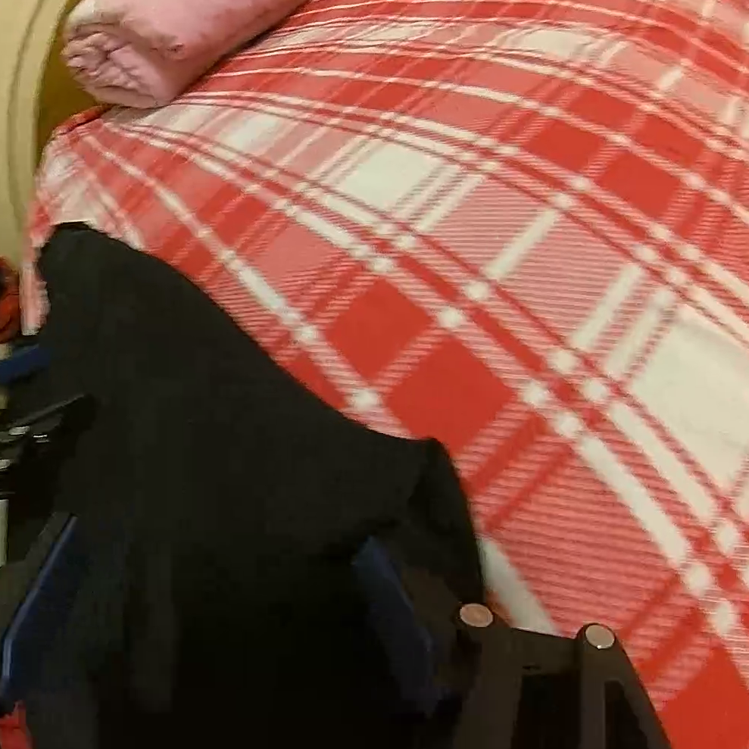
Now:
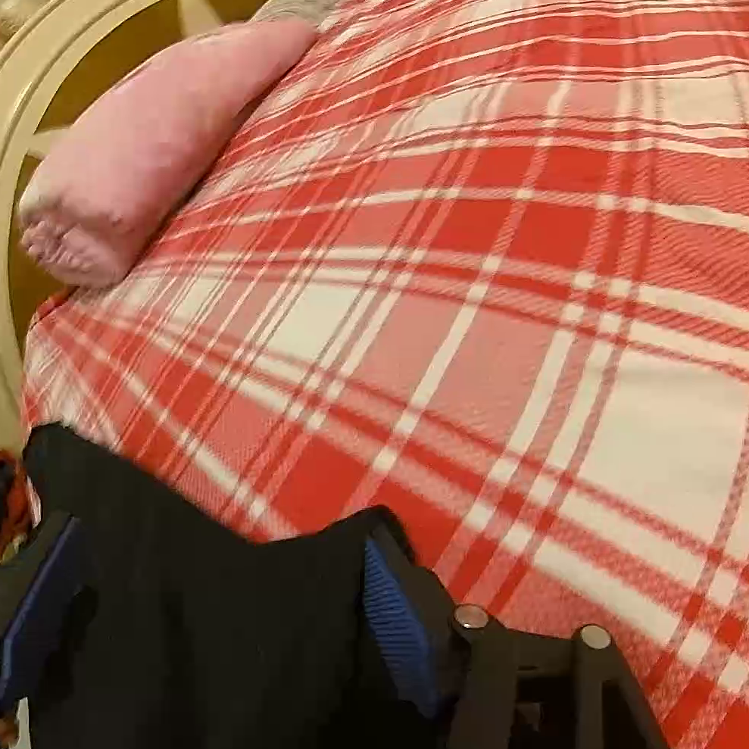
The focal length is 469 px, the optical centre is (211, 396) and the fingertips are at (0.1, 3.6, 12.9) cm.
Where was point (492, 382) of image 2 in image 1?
[563, 282]
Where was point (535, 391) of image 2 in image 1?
[601, 305]
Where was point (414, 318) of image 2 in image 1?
[497, 202]
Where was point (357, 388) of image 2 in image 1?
[429, 245]
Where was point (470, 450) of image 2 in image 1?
[534, 333]
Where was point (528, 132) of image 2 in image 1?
[634, 93]
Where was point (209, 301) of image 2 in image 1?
[269, 135]
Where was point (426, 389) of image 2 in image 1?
[500, 267]
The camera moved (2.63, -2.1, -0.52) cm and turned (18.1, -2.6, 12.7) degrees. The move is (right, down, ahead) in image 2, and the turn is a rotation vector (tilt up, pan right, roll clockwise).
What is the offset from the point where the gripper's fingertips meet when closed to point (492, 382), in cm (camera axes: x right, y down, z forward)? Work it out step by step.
Same point in image 1: (563, 282)
Lens distortion: too large to triangulate
Estimated depth ≈ 12.9 cm
Right of the camera ≈ 8.9 cm
Down from the camera ≈ -0.5 cm
From the fingertips = (right, down, depth) - fingertips = (8.9, -0.5, 12.9) - (0.1, 3.6, 12.9) = (8.8, -4.1, 0.0) cm
Is that point where the fingertips would close? no
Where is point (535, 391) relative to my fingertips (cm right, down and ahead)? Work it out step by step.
Same point in image 1: (601, 305)
Lens distortion: too large to triangulate
Estimated depth ≈ 11.6 cm
Right of the camera ≈ 9.7 cm
Down from the camera ≈ -0.1 cm
From the fingertips = (right, down, depth) - fingertips = (9.7, -0.1, 11.6) - (0.1, 3.6, 12.9) = (9.6, -3.7, -1.3) cm
Is that point where the fingertips would close? no
